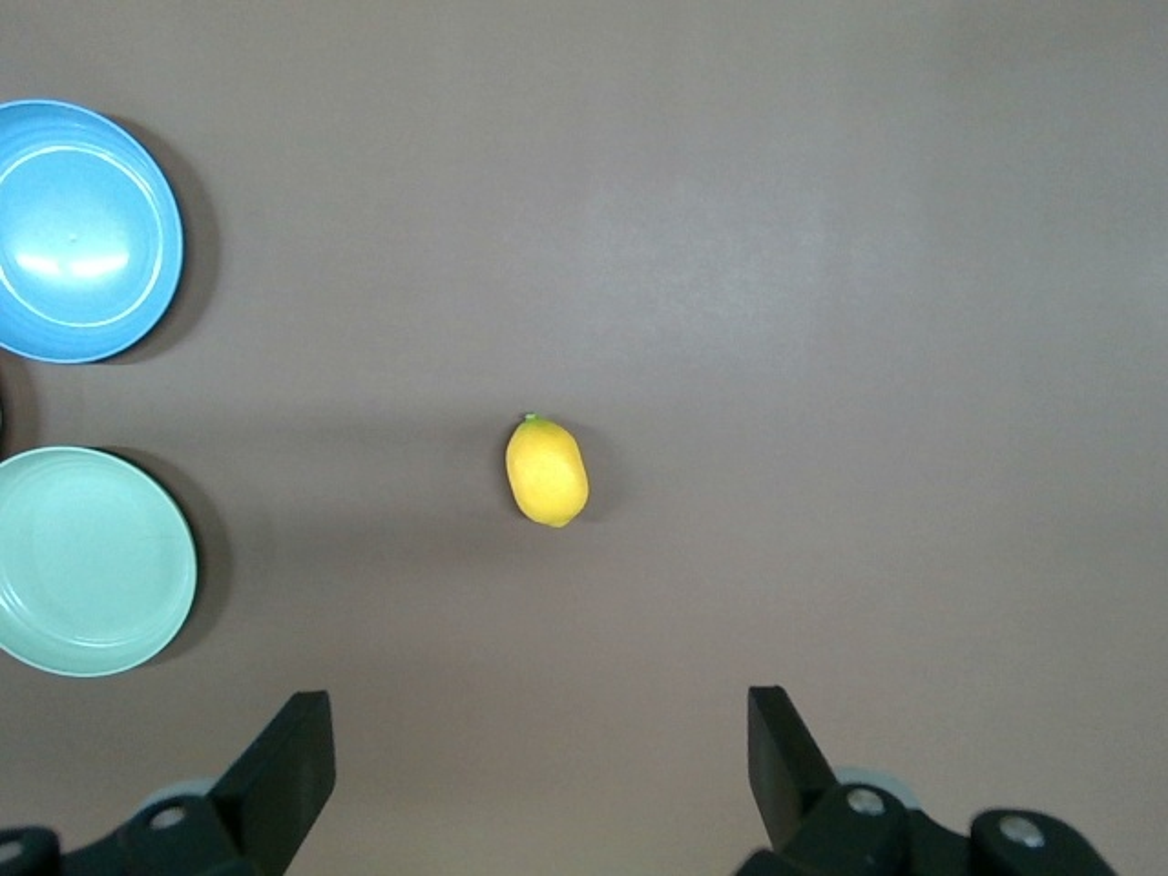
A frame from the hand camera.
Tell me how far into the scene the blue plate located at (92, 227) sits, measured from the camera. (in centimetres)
56.0 centimetres.
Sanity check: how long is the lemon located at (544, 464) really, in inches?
3.6 inches.
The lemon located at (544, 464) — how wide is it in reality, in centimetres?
5.8 centimetres.
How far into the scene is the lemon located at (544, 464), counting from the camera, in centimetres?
54.1 centimetres.
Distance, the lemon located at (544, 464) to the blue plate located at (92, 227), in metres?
0.411 metres.
